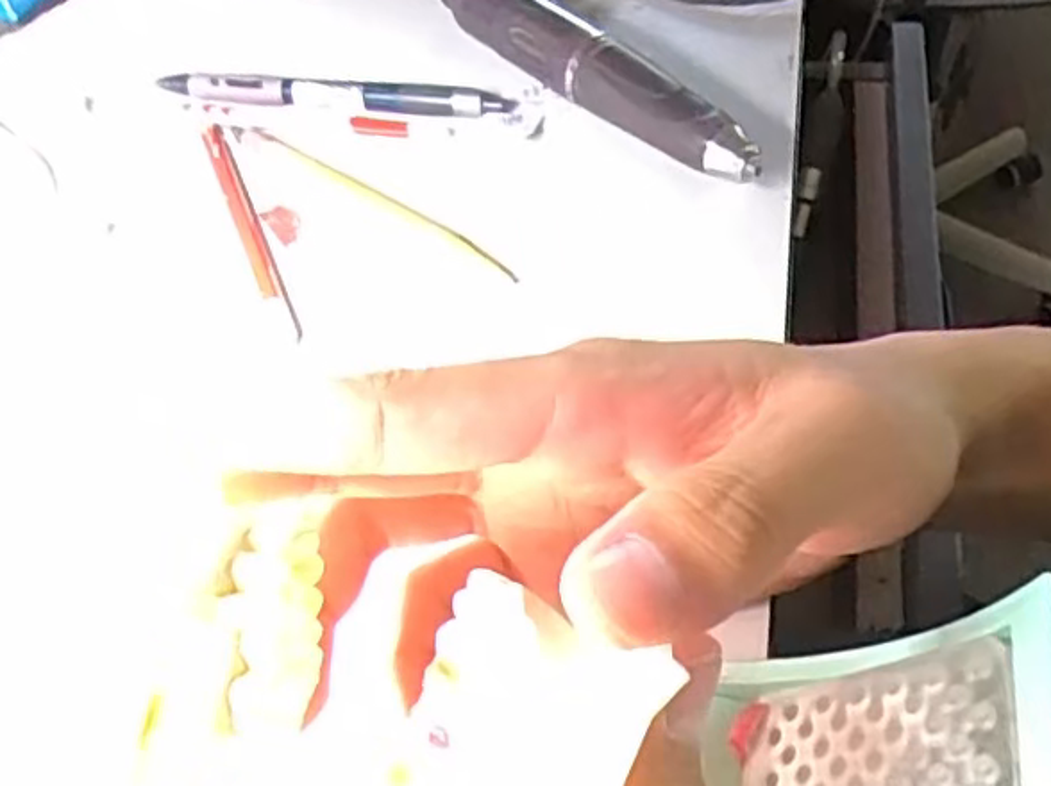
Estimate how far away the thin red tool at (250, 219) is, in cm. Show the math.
Opposite edges: (213, 123), (297, 338)
Real span parallel to the image plane ≈ 8.0 cm
Span in pixels = sqrt((297 - 213)^2 + (338 - 123)^2) = 231 px
Focal length ≈ 1010 px
Depth = focal length * real span / span in pixels = 1010 * 8.0 / 231 = 35.0 cm
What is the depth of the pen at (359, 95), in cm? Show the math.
Opposite edges: (159, 86), (517, 106)
Real span parallel to the image plane ≈ 13.8 cm
Span in pixels = sqrt((517 - 159)^2 + (106 - 86)^2) = 359 px
Depth = focal length * real span / span in pixels = 1010 * 13.8 / 359 = 38.8 cm
